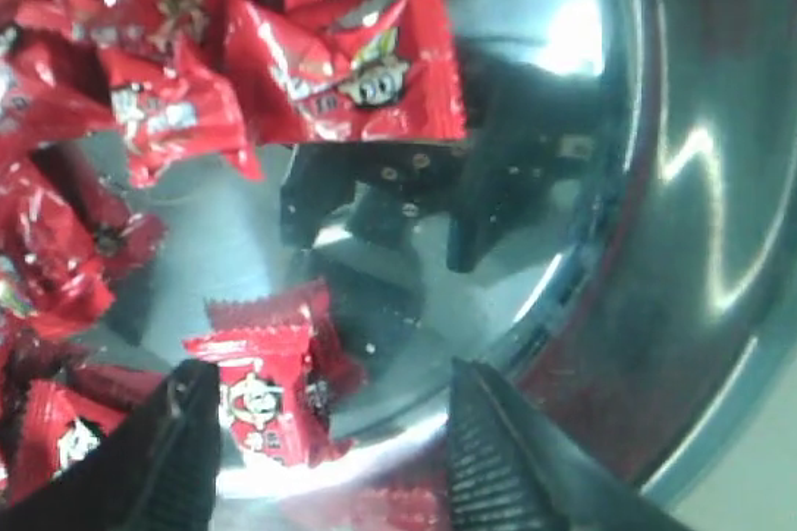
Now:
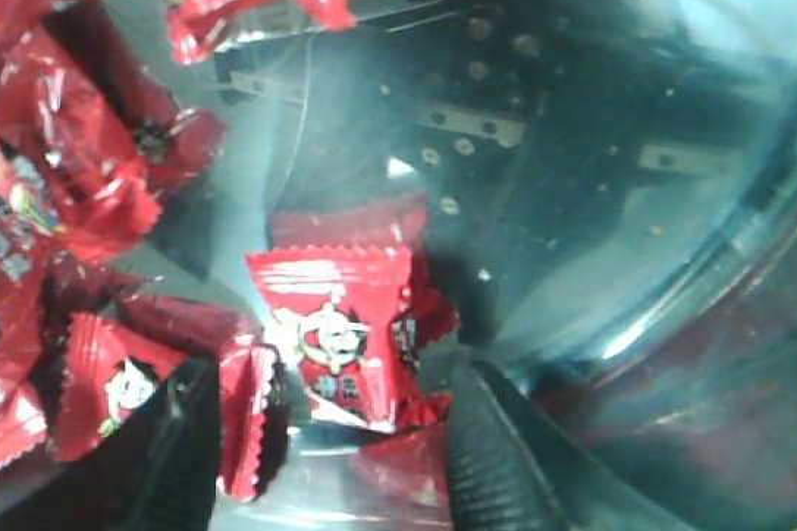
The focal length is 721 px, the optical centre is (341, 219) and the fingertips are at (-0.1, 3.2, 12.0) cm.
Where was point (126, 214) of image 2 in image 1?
[86, 302]
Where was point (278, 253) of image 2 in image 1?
[209, 336]
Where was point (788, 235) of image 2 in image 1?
[580, 321]
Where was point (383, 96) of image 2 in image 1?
[291, 213]
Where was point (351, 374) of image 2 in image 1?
[272, 429]
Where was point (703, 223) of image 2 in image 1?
[525, 312]
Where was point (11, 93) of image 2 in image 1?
out of view
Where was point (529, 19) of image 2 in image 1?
[391, 156]
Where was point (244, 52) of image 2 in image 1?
[185, 181]
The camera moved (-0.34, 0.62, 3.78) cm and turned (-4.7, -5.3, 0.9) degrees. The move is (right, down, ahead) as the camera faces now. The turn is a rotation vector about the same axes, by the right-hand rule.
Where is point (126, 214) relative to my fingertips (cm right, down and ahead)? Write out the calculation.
Match in image 1: (86, 302)
Lens distortion: small
With the camera's turn undone = (86, 302) rotated by (4.7, 5.3, -0.9) degrees = (161, 244)
Disparity in x = 161 − 126 = 35 px
Pixels from centre = 161 − 341 = -180 px
Depth = (focal length × move right − pixels from centre × move ahead) / disparity = (721 × (-0.34) − (-180) × 3.78) / 35 = (-245.14 − (-680.4)) / 35 = 435.26 / 35 = 12.4 cm
Right of the camera = (x − centre x) × depth / focal length = (126 − 341) × 12.4 / 721 = -3.7 cm
Down from the camera = (y − centre y) × depth / focal length = (214 − 219) × 12.4 / 721 = -0.1 cm
From the fingertips = (right, down, depth) − fingertips = (-3.7, -0.1, 12.4) − (-0.1, 3.2, 12.0) = (-3.6, -3.3, 0.4) cm
Would the fingertips close on that exact spot? no
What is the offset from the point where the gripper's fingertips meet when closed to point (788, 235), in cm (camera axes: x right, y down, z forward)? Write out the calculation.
Match in image 1: (580, 321)
Lens distortion: small
With the camera's turn undone = (580, 321) rotated by (4.7, 5.3, -0.9) degrees = (655, 259)
Disparity in x = 655 − 788 = -133 px
Pixels from centre = 655 − 341 = 314 px
Depth = (focal length × move right − pixels from centre × move ahead) / disparity = (721 × (-0.34) − 314 × 3.78) / (-133) = (-245.14 − 1186.92) / (-133) = -1432.06 / (-133) = 10.8 cm
Right of the camera = (x − centre x) × depth / focal length = (788 − 341) × 10.8 / 721 = 6.7 cm
Down from the camera = (y − centre y) × depth / focal length = (235 − 219) × 10.8 / 721 = 0.2 cm
From the fingertips = (right, down, depth) − fingertips = (6.7, 0.2, 10.8) − (-0.1, 3.2, 12.0) = (6.8, -3.0, -1.2) cm
Would the fingertips close on that exact spot? no
